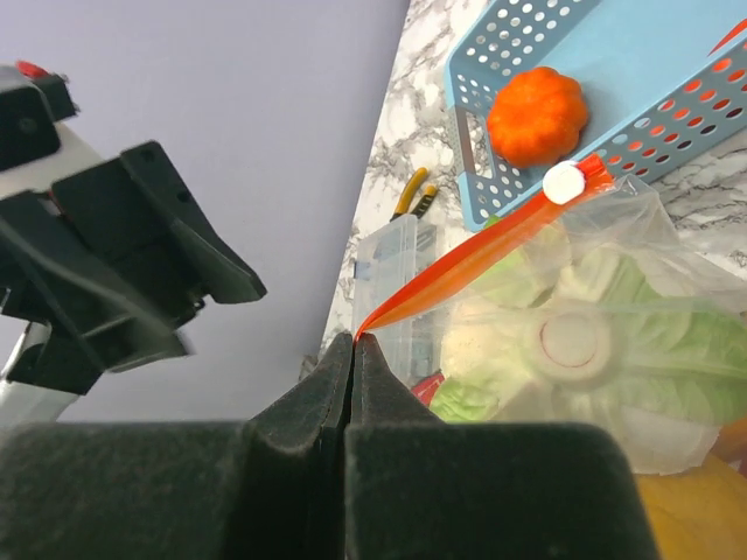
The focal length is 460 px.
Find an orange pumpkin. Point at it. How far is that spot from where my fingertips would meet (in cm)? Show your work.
Where the fingertips would meet: pixel (357, 343), depth: about 14.9 cm
Orange pumpkin: pixel (537, 117), depth: about 37.2 cm
Forward = object depth - fingertip depth = 37.2 - 14.9 = 22.3 cm
Right of the fingertips: about 13.8 cm
Down from the fingertips: about -15.5 cm
Straight-line distance = sqrt(forward^2 + right^2 + down^2) = sqrt(22.3^2 + 13.8^2 + (-15.5)^2) = 30.5 cm
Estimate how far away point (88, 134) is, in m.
0.67
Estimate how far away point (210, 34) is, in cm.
71.4
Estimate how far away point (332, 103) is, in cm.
81.1
